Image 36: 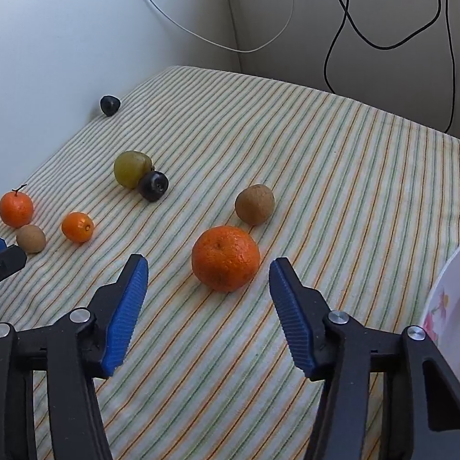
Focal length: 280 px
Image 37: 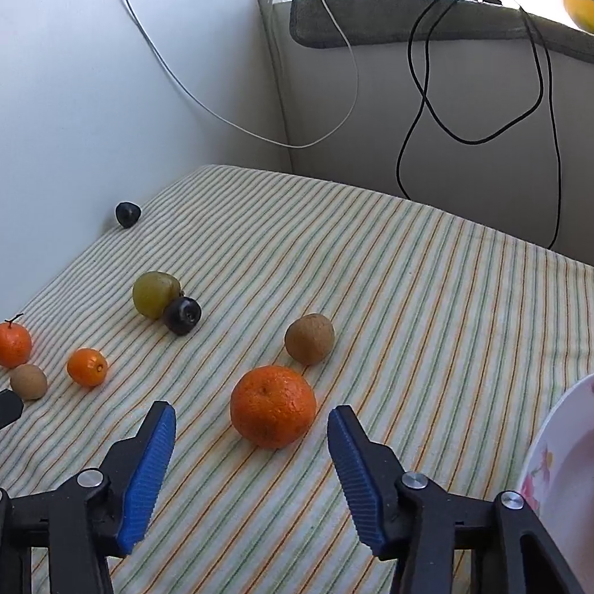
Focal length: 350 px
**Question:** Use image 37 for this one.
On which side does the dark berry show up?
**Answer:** left

